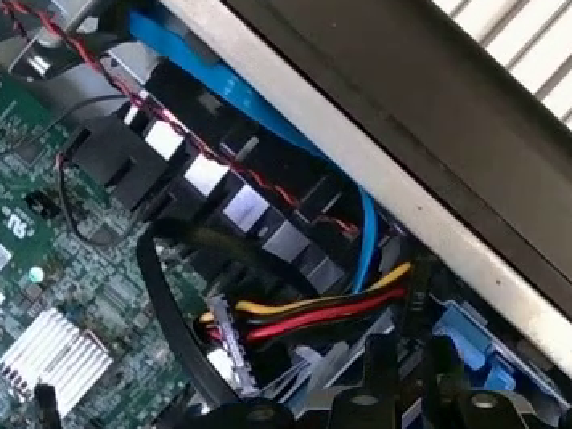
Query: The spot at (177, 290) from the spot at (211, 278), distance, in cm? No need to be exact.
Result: 9 cm
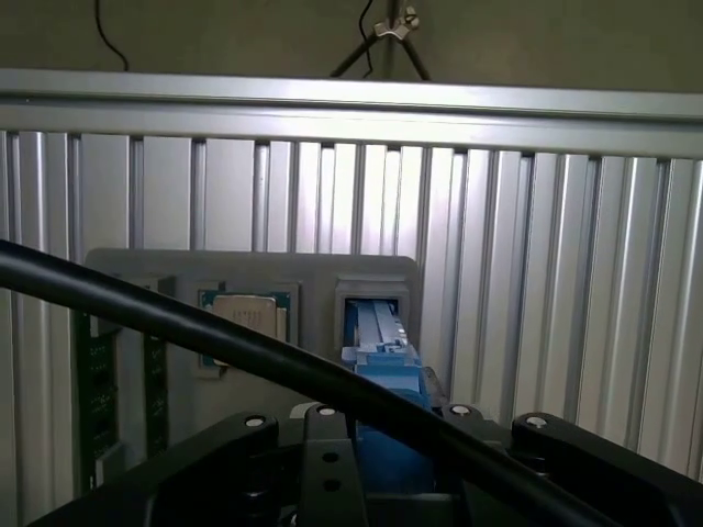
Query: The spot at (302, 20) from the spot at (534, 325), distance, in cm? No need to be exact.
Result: 106 cm
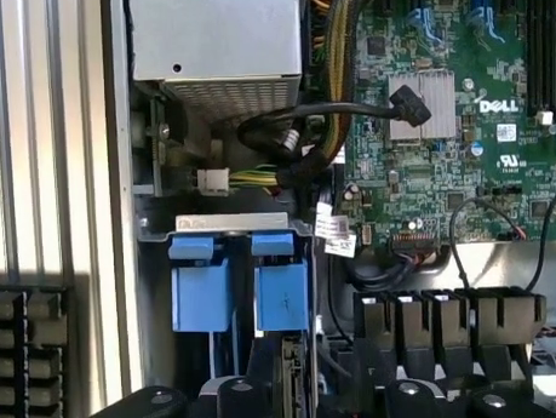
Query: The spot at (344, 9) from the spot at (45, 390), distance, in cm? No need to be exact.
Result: 30 cm
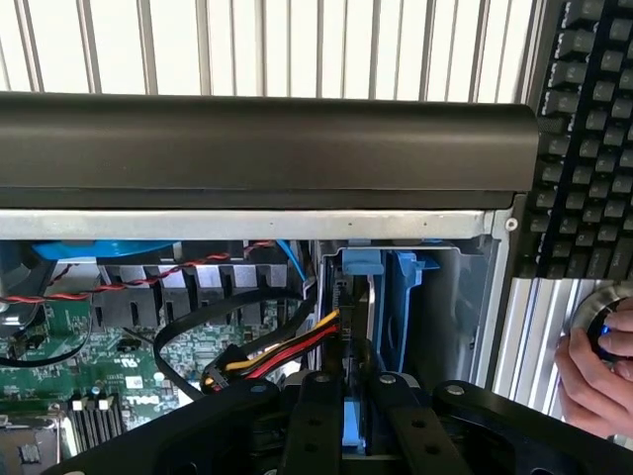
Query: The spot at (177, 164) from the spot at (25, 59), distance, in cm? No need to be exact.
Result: 23 cm
